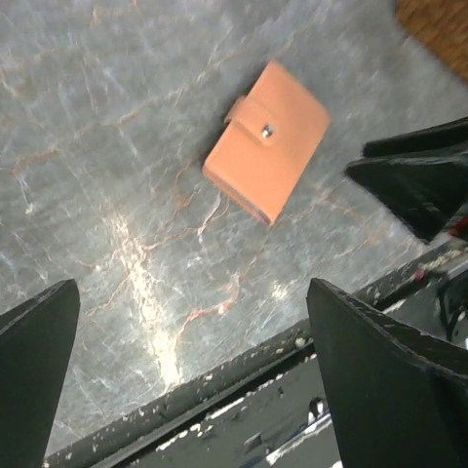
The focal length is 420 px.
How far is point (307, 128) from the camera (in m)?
0.339
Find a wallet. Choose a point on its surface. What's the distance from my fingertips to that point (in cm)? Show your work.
Where the fingertips would meet: at (192, 288), depth ≈ 14.9 cm
Wallet: at (258, 158), depth ≈ 31.9 cm
Ahead = object depth − fingertip depth = 31.9 − 14.9 = 17.0 cm
Right of the fingertips ≈ 4.8 cm
Down from the fingertips ≈ -7.7 cm
Straight-line distance = √(ahead² + right² + down²) = √(17.0² + 4.8² + (-7.7)²) = 19.3 cm
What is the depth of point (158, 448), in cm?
31.6
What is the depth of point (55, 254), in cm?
27.5
